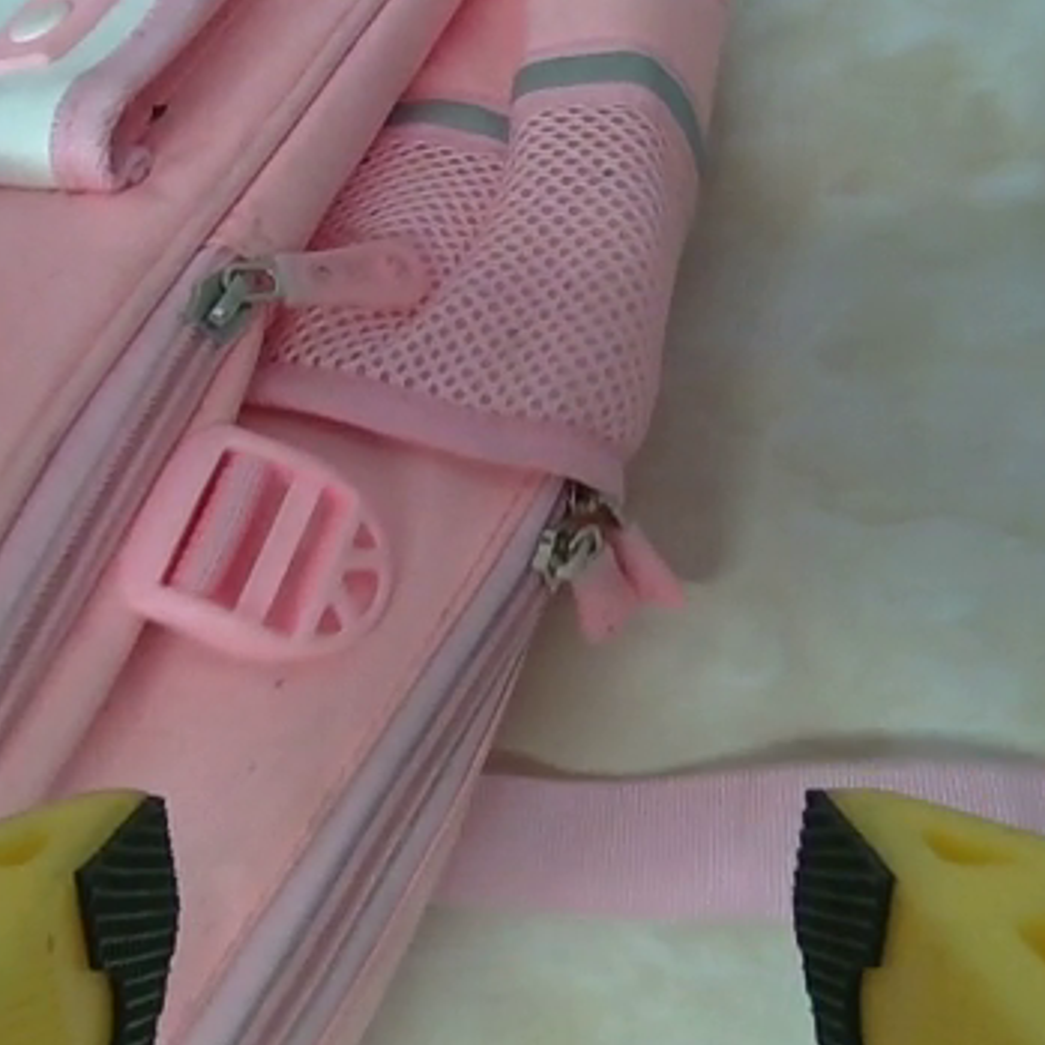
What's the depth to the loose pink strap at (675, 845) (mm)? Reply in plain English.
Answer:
The loose pink strap at (675, 845) is at a depth of 230 millimetres.
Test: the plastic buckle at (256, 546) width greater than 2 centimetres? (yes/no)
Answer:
yes
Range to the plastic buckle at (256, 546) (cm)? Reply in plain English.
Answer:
The z-distance from the camera to the plastic buckle at (256, 546) is 18.9 centimetres.
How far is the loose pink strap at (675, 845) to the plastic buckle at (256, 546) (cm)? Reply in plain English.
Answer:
The loose pink strap at (675, 845) and the plastic buckle at (256, 546) sit about 10.6 centimetres from each other.
